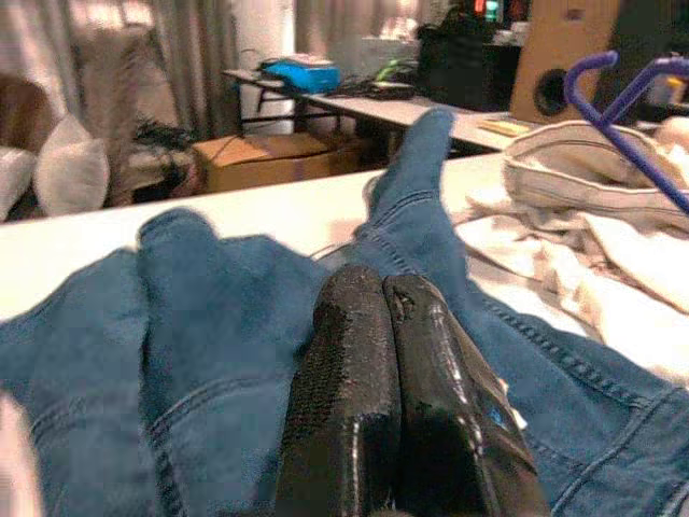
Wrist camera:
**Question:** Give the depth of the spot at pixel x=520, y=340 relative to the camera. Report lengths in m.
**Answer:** 0.276 m

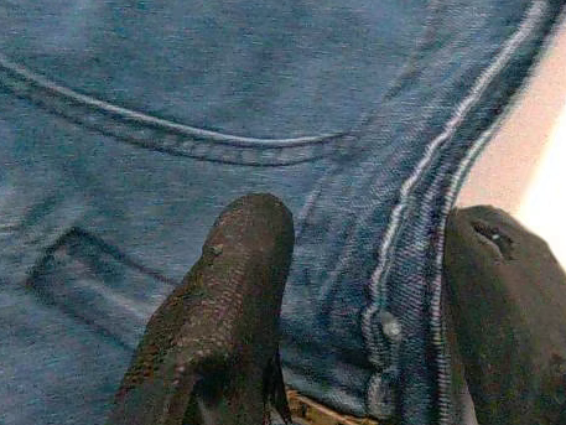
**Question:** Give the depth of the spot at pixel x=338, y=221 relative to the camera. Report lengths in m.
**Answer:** 0.110 m

